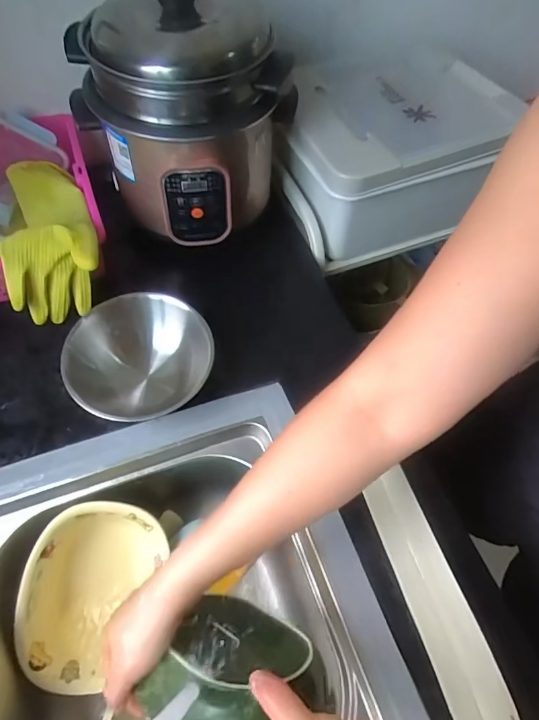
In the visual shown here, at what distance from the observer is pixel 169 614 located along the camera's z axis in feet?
1.141

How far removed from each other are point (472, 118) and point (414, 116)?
0.248 ft

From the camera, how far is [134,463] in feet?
1.704

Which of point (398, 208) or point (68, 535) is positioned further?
point (398, 208)

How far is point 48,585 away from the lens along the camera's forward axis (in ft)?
1.749

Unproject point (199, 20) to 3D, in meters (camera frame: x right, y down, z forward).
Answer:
(-0.075, -0.366, 0.476)

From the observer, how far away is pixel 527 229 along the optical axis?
21.5 centimetres

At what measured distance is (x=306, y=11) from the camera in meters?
0.655

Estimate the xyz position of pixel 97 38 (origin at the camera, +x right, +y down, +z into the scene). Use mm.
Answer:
(-190, -353, 484)

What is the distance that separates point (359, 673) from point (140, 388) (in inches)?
14.82

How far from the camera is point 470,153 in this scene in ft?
1.973

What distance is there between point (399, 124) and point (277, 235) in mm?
224

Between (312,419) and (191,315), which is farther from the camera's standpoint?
(191,315)

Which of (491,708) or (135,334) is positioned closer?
(491,708)

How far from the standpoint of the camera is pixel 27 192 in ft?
1.983

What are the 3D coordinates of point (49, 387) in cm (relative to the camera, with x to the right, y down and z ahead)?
(-26.6, 3.4, 54.3)

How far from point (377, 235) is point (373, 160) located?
144 millimetres

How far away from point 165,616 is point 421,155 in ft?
1.906

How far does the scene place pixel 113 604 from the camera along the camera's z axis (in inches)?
21.98

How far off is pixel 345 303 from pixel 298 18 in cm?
47.4

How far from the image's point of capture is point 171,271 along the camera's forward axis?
27.10 inches

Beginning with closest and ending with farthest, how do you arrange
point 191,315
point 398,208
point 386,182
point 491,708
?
point 491,708 < point 191,315 < point 386,182 < point 398,208

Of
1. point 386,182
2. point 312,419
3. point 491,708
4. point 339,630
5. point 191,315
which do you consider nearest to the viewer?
point 312,419
